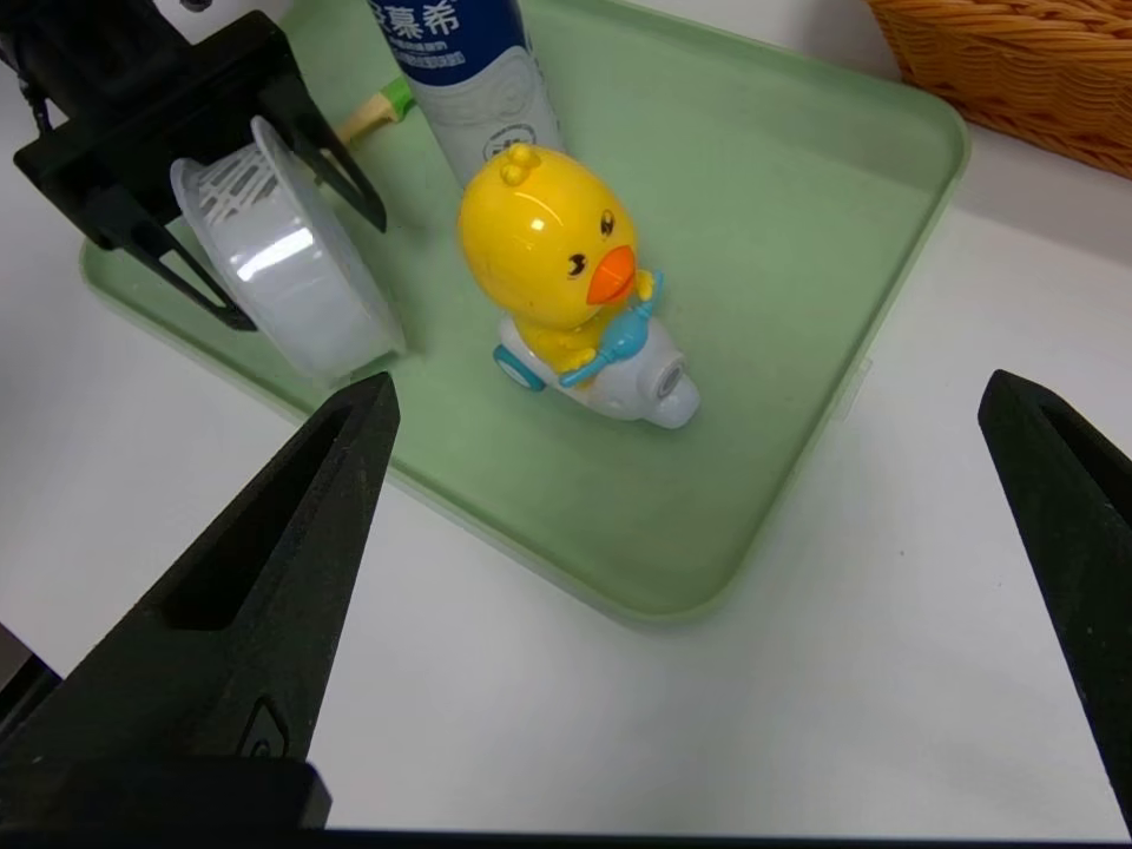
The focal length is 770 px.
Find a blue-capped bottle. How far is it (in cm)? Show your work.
Position in the image: (459, 43)
Endpoints: (413, 93), (531, 52)
Size in pixels = √((531 − 413)² + (93 − 52)²) = 125 px
Actual size ≈ 4.5 cm
Depth = focal length × actual size ÷ size in pixels = 770 × 4.5 ÷ 125 = 27.7 cm
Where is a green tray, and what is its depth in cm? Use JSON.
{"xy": [780, 160], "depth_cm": 35.5}
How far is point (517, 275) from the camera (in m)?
0.233
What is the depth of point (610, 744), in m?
0.274
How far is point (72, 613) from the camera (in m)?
0.330
